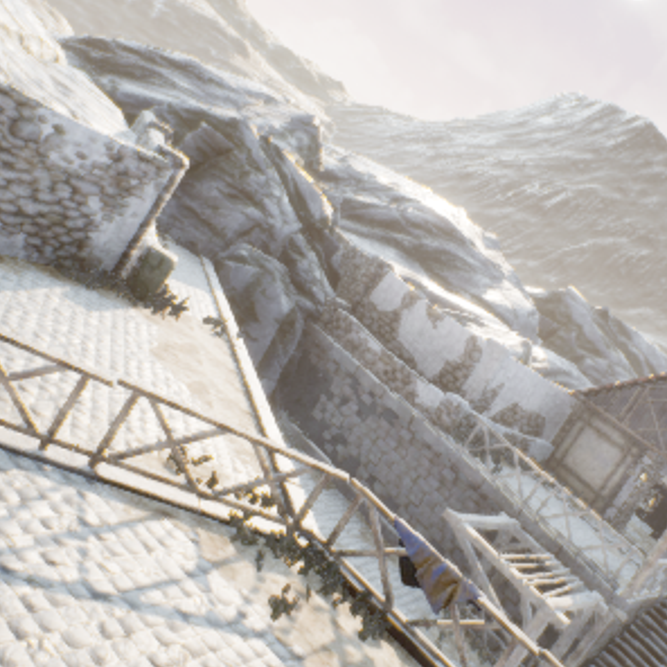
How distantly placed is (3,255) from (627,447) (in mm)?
19253

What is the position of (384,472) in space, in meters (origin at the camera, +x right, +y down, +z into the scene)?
(1.70, 4.24, 22.29)

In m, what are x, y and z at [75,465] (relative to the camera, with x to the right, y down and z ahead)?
(-3.04, 1.59, 9.42)

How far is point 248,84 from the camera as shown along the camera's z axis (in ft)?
117

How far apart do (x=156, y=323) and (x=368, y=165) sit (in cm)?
2816

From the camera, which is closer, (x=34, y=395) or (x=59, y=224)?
(x=34, y=395)

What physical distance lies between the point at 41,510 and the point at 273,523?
3.40 m

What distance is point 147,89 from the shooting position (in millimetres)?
31303

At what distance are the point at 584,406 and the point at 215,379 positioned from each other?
1507 cm

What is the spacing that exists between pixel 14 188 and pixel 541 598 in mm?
13104

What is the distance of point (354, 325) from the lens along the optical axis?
25087 millimetres

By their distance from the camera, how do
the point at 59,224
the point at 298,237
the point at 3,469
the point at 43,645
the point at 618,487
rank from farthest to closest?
the point at 298,237, the point at 618,487, the point at 59,224, the point at 3,469, the point at 43,645

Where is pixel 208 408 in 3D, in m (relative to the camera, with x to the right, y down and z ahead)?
(-2.13, 1.34, 13.50)

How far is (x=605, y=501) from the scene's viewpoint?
23636 mm

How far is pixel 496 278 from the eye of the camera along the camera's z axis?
3900cm

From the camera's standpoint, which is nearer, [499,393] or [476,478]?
[476,478]

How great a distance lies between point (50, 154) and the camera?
47.2 feet

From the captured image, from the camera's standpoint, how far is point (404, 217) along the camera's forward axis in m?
36.4

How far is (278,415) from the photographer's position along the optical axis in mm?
25074

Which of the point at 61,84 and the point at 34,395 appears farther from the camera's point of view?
the point at 61,84

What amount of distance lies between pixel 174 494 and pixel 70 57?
92.3 ft

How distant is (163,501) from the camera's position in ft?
32.1

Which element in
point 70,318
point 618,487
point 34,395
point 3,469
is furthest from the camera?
point 618,487
